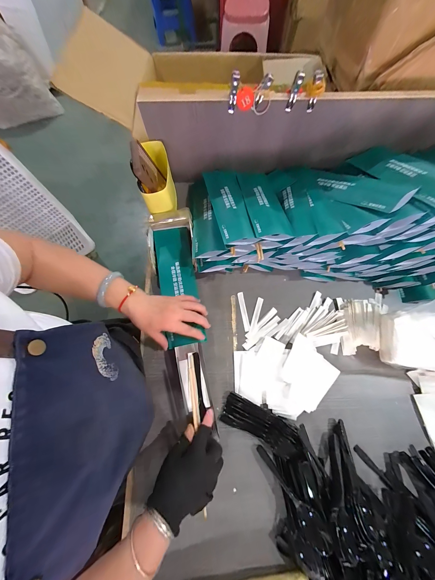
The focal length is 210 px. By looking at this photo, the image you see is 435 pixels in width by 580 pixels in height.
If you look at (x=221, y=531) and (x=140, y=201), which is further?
(x=140, y=201)

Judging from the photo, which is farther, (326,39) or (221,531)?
(326,39)

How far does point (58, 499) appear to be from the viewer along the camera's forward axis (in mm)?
182

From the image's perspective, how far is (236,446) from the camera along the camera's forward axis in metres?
0.40

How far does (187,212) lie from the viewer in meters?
0.49

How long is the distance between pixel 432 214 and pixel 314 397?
0.38 metres

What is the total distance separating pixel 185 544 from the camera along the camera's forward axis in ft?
1.16

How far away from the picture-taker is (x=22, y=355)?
0.654 ft

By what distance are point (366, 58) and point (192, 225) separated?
47.4cm

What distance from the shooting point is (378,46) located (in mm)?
414

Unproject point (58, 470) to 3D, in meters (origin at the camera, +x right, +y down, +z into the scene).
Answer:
(-0.143, 0.162, 0.189)

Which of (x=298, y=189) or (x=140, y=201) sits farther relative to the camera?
(x=140, y=201)

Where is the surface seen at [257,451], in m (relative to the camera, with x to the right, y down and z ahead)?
(0.076, 0.305, 0.397)

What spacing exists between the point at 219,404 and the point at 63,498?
0.28 m

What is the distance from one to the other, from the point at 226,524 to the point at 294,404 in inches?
9.13

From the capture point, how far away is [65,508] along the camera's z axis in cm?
18.5

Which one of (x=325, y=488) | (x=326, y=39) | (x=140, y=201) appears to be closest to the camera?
(x=325, y=488)

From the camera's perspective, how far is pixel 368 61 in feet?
1.39

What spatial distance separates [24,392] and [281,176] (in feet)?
2.02

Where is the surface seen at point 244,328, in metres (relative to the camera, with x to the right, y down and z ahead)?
(0.060, 0.085, 0.468)

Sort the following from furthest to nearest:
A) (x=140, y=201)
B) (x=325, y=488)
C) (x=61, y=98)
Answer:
1. (x=61, y=98)
2. (x=140, y=201)
3. (x=325, y=488)

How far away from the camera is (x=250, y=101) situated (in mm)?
406

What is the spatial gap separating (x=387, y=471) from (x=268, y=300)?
0.38 m
